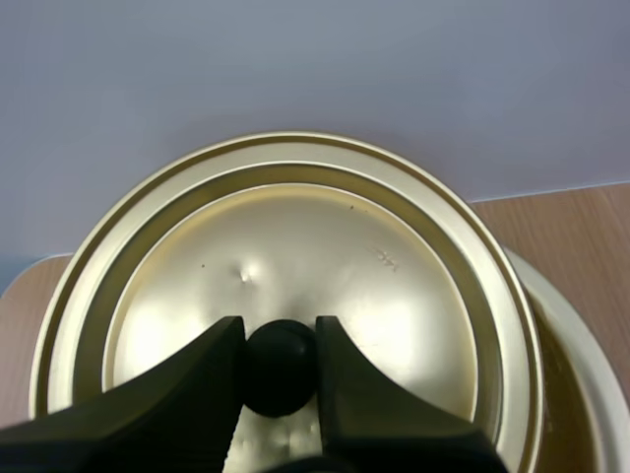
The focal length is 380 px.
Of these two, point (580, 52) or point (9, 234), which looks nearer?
point (580, 52)

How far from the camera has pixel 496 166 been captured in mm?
193

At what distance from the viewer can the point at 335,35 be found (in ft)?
0.392

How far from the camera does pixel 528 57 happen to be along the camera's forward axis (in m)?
0.130

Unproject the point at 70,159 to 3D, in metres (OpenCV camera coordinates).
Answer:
(-0.117, -0.036, 0.177)

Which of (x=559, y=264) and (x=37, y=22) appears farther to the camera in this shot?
(x=559, y=264)

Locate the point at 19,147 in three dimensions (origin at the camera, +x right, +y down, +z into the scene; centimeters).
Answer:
(-13.4, -3.9, 16.7)

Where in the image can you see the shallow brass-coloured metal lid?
[295,236]

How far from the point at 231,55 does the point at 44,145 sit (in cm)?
10.3

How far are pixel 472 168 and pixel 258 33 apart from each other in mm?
127

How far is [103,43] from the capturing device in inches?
4.70

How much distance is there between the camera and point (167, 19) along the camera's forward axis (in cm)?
11.2

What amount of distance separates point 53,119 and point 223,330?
116mm

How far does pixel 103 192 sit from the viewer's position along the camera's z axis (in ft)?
0.679

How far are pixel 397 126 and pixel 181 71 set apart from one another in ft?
0.285

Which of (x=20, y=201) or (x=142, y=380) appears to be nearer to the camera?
(x=142, y=380)

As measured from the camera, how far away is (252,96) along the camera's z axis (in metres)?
0.143

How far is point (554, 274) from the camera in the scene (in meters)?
0.202
